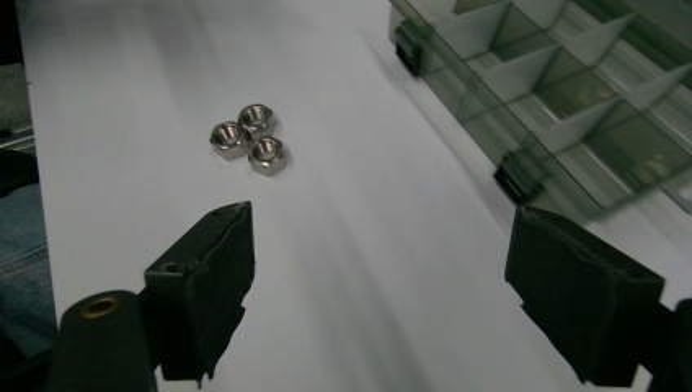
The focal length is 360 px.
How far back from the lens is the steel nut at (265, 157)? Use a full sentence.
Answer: The steel nut at (265, 157) is at a depth of 22.3 cm.
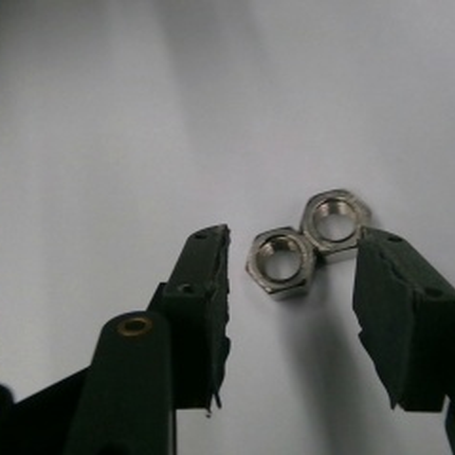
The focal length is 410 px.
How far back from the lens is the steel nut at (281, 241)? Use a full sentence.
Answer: The steel nut at (281, 241) is at a depth of 14.0 cm.
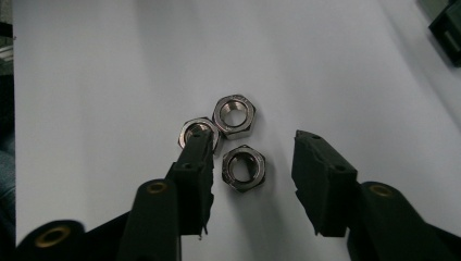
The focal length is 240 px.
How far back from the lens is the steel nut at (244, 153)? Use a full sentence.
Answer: The steel nut at (244, 153) is at a depth of 12.1 cm.
